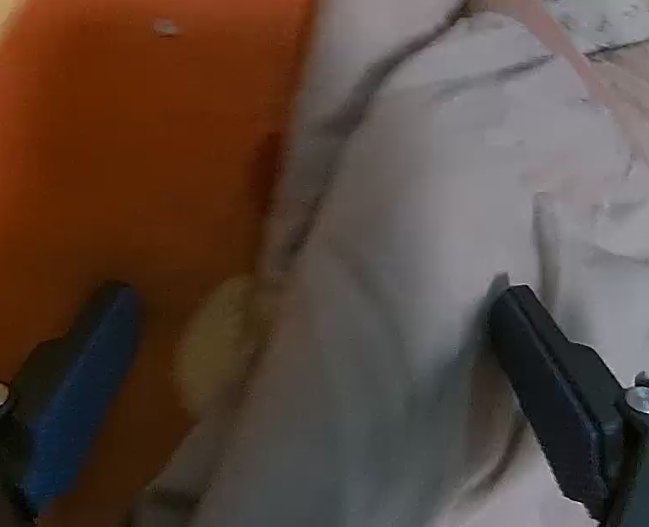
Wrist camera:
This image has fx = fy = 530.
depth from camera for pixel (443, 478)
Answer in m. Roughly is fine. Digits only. 0.10
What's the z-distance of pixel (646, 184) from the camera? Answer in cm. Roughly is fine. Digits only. 19
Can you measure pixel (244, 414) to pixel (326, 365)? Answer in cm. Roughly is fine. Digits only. 2
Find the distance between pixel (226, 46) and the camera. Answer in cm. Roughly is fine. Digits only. 15
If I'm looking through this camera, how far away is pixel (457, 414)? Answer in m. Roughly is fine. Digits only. 0.11
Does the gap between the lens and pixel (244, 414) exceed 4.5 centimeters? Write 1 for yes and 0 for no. 1
